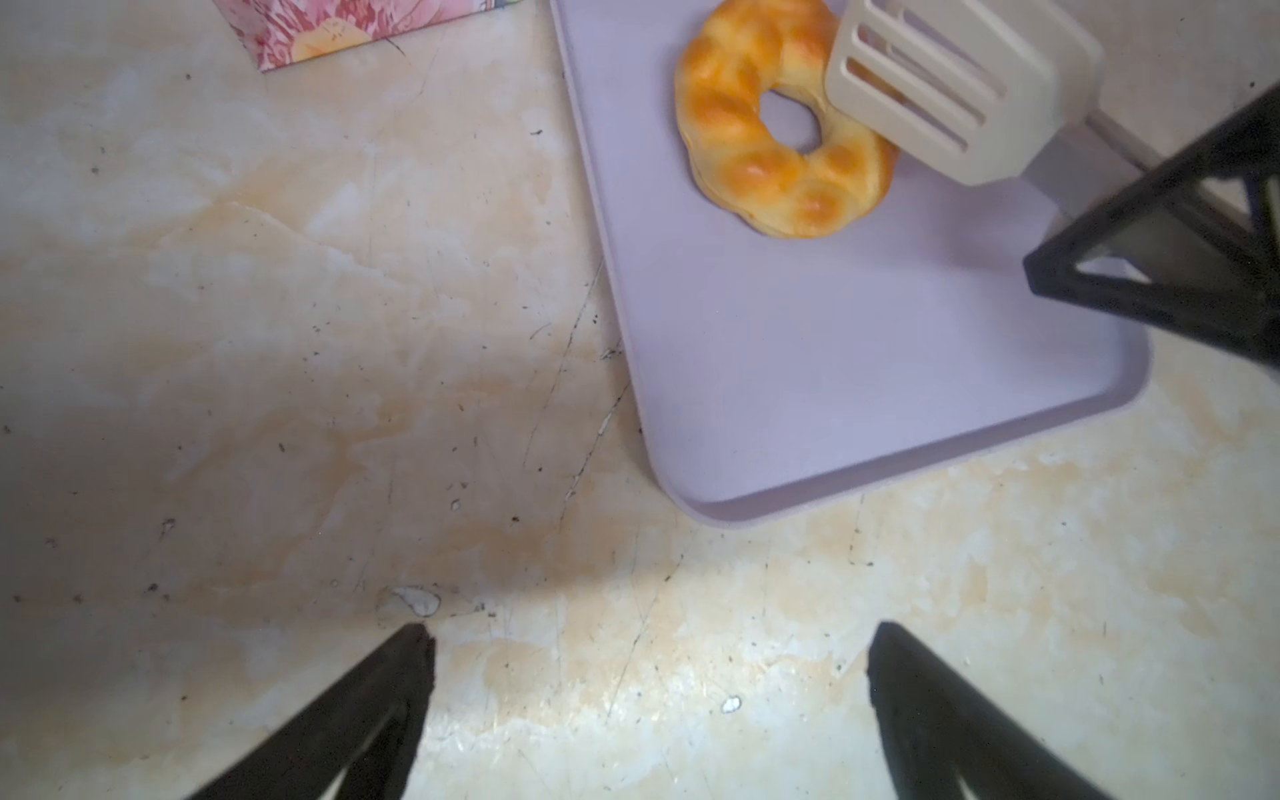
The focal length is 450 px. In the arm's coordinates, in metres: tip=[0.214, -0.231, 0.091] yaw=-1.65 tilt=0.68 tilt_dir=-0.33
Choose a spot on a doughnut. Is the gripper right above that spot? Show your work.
Doughnut: pixel (762, 45)
Going straight down, the gripper lands at: (603, 577)
Gap right in the image ≈ 0.062 m
Gap up in the image ≈ 0.205 m
Image right, in the arm's axes = (cos(yaw), sin(yaw)) = (cos(-1.65), sin(-1.65)) = (-0.079, -0.997)
Image up, in the arm's axes = (-sin(yaw), cos(yaw)) = (0.997, -0.079)
Move = gap right × image right + gap up × image up = 0.062 × (-0.079, -0.997) + 0.205 × (0.997, -0.079) = (0.199, -0.078) m
New position = tip + move = (0.214, -0.231) + (0.199, -0.078) = (0.413, -0.309) m
Length of the move = √(0.199² + (-0.078)²) = 0.214 m
Lined up (within 0.02 m)? 0.214 ≥ 0.02, so no
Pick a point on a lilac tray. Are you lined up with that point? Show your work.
Lilac tray: pixel (837, 362)
Going straight down, the gripper lands at: (603, 577)
Gap right in the image ≈ 0.105 m
Gap up in the image ≈ 0.084 m
Image right, in the arm's axes = (cos(yaw), sin(yaw)) = (cos(-1.65), sin(-1.65)) = (-0.079, -0.997)
Image up, in the arm's axes = (-sin(yaw), cos(yaw)) = (0.997, -0.079)
Move = gap right × image right + gap up × image up = 0.105 × (-0.079, -0.997) + 0.084 × (0.997, -0.079) = (0.075, -0.111) m
New position = tip + move = (0.214, -0.231) + (0.075, -0.111) = (0.289, -0.342) m
Length of the move = √(0.075² + (-0.111)²) = 0.134 m
Lined up (within 0.02 m)? 0.134 ≥ 0.02, so no
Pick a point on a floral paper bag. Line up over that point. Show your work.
Floral paper bag: pixel (287, 31)
Going straight down, the gripper lands at: (603, 577)
Gap right in the image ≈ -0.122 m
Gap up in the image ≈ 0.189 m
Image right, in the arm's axes = (cos(yaw), sin(yaw)) = (cos(-1.65), sin(-1.65)) = (-0.079, -0.997)
Image up, in the arm's axes = (-sin(yaw), cos(yaw)) = (0.997, -0.079)
Move = gap right × image right + gap up × image up = -0.122 × (-0.079, -0.997) + 0.189 × (0.997, -0.079) = (0.198, 0.107) m
New position = tip + move = (0.214, -0.231) + (0.198, 0.107) = (0.412, -0.124) m
Length of the move = √(0.198² + 0.107²) = 0.225 m
Lined up already (within 0.02 m)? 0.225 ≥ 0.02, so no
